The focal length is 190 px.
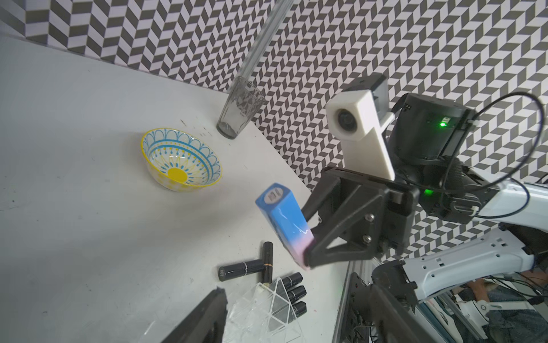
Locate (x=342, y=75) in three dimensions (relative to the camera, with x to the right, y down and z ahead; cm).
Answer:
(16.8, -33.4, 62.5)

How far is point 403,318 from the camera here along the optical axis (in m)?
0.069

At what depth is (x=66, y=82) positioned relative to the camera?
1.042 ft

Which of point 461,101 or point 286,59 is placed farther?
point 286,59

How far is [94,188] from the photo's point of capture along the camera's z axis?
252mm

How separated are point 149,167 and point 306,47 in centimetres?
60.5

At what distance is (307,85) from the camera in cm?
67.2

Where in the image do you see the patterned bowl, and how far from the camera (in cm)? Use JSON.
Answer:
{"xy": [154, 169], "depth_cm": 27.9}

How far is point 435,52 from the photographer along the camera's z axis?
0.525 metres

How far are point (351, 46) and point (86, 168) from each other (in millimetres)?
691

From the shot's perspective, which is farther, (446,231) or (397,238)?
(446,231)

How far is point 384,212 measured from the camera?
17.2 cm

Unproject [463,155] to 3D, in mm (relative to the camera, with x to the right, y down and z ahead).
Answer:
(504, -82, 562)

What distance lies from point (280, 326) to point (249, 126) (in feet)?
1.912

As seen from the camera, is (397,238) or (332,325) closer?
(397,238)

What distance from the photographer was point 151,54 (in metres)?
0.458

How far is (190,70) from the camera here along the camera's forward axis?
56.1 cm

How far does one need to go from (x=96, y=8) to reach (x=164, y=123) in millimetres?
200
